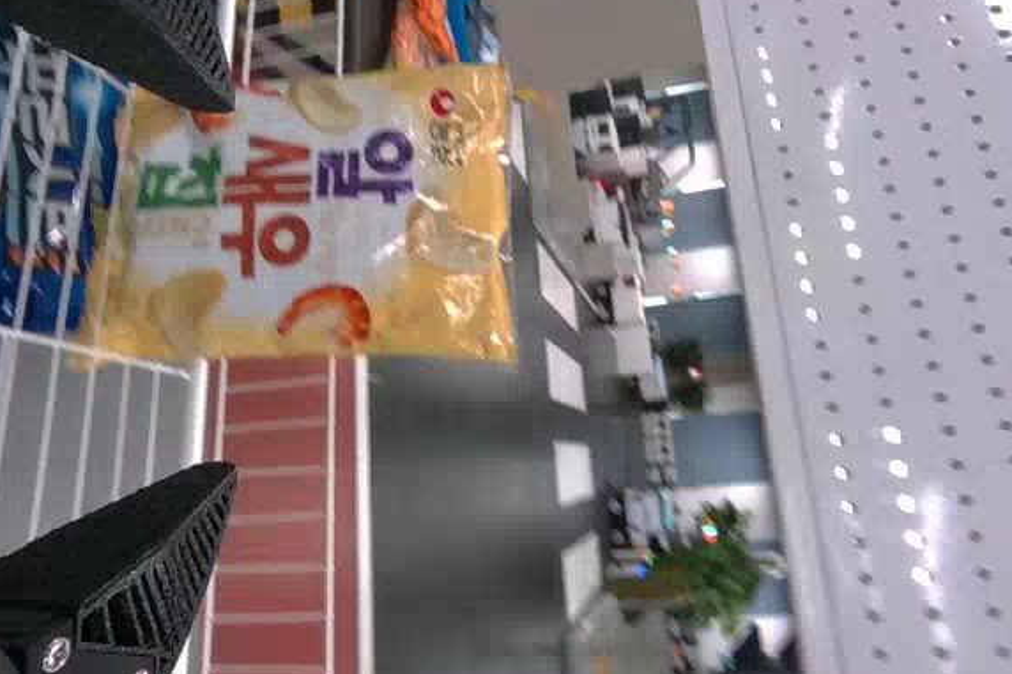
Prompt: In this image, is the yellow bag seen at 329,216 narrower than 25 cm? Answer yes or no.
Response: yes

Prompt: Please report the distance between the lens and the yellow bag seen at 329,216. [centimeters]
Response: about 37.3 cm

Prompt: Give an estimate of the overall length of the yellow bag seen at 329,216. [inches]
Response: about 8.6 in

